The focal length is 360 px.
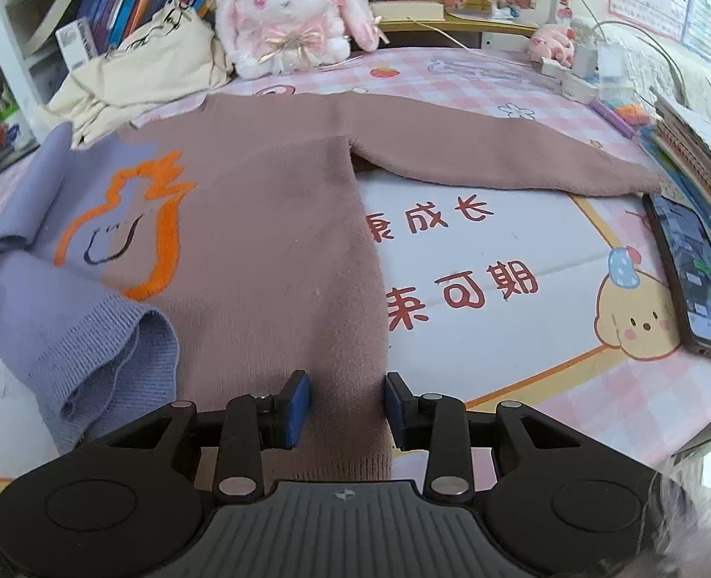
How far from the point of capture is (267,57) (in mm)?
385

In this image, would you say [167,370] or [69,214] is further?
[69,214]

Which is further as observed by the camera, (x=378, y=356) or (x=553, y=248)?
(x=553, y=248)

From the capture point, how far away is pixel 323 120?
0.991 feet

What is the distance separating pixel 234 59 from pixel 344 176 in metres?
0.31

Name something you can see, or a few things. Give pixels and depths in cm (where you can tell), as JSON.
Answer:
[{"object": "pink checked tablecloth", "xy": [573, 408], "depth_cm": 15.0}, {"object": "mauve-brown sweater", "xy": [268, 225], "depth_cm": 22.4}, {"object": "plush rabbit", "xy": [287, 22], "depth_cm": 35.2}, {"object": "lilac sleeve", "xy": [79, 321]}, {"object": "cream bag", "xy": [152, 65], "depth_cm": 38.3}, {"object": "phone", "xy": [693, 273]}]

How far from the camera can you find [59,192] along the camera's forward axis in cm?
27.2

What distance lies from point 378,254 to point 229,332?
96 millimetres

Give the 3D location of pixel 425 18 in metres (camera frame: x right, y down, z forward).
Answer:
(0.116, -0.435, 0.452)

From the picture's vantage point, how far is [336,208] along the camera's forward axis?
0.23 m

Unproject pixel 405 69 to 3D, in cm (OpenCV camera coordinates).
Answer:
(6.7, -28.3, 40.2)

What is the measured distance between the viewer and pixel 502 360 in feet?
0.56

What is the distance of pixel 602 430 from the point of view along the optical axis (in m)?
0.14

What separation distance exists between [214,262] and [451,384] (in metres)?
0.15

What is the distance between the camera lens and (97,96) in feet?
1.22

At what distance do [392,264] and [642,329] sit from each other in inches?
6.59

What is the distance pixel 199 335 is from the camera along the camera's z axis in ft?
0.58

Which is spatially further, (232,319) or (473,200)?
(473,200)
